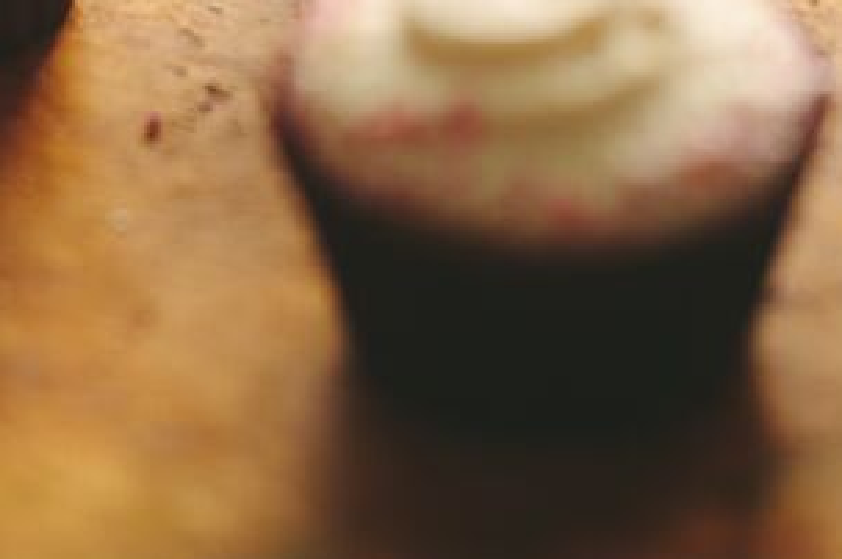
The 3D distance between the cupcake @ (547, 156) and the brown cupcake liner @ (541, 303) comes to 2 cm.
